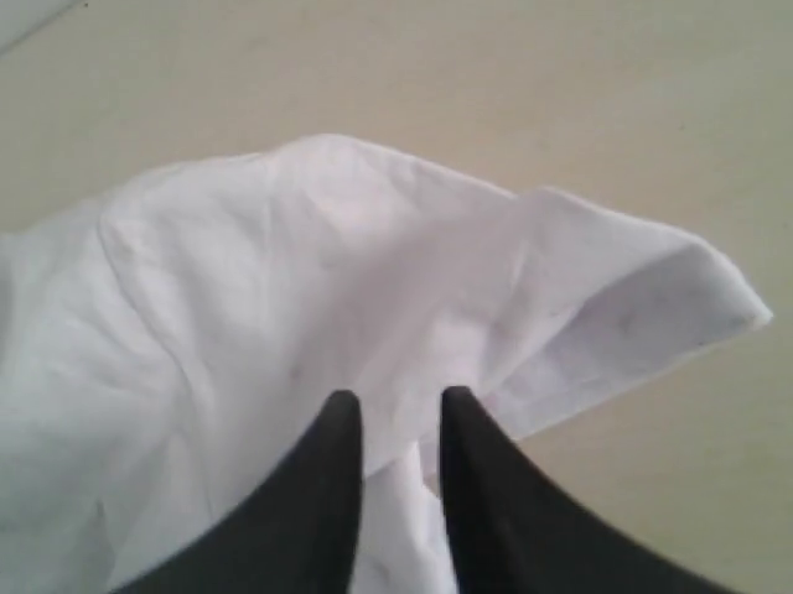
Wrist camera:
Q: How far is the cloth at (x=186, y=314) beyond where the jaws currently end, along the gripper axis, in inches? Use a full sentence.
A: Ignoring sideways offset, the cloth at (x=186, y=314) is ahead of the fingertips along the gripper's pointing direction by 3.0 inches.
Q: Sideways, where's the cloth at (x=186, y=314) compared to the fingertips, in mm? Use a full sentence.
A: Compared with the fingertips, the cloth at (x=186, y=314) sits off to the side by 67 millimetres left.
